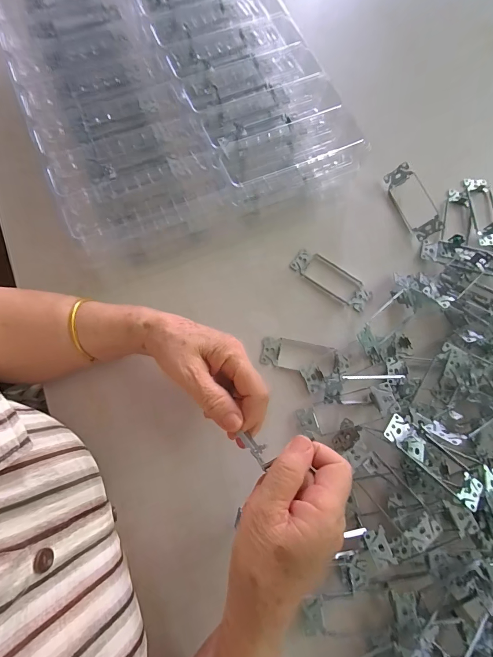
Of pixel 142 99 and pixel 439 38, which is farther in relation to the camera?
pixel 439 38

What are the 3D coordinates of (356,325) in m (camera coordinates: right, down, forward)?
(0.134, -0.004, 0.399)

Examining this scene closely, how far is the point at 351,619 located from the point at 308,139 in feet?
1.704

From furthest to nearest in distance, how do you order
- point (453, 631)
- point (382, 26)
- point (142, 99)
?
point (382, 26) > point (142, 99) > point (453, 631)

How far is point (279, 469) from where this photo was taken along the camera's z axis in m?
0.246

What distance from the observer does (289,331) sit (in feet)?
1.299

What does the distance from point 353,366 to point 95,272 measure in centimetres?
32.9

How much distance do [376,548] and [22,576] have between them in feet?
0.961

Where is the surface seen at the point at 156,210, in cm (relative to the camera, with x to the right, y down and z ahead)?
(-10.3, -13.4, 37.2)

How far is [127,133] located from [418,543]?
1.746 ft

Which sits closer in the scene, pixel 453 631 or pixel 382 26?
pixel 453 631

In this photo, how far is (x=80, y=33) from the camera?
434 millimetres

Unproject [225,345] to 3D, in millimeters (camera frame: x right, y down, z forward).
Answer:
(-19, 15, 288)

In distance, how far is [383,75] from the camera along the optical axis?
535 millimetres

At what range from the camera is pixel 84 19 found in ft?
1.424

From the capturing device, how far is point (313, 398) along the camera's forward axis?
0.372 meters

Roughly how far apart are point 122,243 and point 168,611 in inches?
15.02

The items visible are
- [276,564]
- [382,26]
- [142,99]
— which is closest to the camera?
[276,564]

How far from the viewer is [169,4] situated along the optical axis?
0.433 meters

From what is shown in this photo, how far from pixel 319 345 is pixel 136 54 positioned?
16.97 inches

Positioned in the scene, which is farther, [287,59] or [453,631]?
[287,59]

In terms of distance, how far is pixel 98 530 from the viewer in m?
0.240

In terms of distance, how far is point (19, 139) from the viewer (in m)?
0.444
